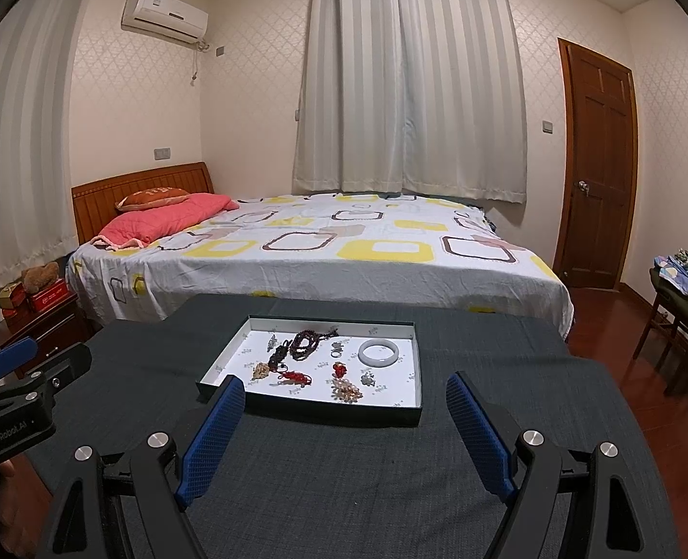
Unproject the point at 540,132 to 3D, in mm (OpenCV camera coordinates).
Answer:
(1374, -1076, 1566)

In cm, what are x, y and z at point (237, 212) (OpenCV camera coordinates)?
(-64.7, -41.7, 169.3)

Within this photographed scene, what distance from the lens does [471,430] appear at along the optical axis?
0.271ft

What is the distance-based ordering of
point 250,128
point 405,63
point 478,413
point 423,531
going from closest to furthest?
point 478,413 → point 423,531 → point 405,63 → point 250,128

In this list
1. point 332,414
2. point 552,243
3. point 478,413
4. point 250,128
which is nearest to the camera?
point 478,413

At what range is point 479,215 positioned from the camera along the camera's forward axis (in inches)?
63.61

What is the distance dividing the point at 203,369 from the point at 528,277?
29.05 inches

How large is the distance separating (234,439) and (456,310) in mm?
536

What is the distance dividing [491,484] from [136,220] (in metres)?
1.610

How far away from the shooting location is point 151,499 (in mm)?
43

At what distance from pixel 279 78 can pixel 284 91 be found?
0.127 meters

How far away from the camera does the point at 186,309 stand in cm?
71.0

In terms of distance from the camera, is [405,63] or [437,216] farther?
[405,63]

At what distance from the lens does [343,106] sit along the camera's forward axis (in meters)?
1.758

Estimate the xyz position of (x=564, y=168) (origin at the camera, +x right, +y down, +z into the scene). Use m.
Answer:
(1.609, -0.855, 1.617)

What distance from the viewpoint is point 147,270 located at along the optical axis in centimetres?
89.1

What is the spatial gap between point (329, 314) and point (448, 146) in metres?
1.596

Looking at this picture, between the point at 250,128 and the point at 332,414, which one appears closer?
the point at 332,414

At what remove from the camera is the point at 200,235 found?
1.162 metres

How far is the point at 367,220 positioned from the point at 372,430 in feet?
3.212

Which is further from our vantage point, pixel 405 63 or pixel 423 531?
pixel 405 63

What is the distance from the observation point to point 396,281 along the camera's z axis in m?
0.704

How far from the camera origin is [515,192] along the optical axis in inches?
68.22
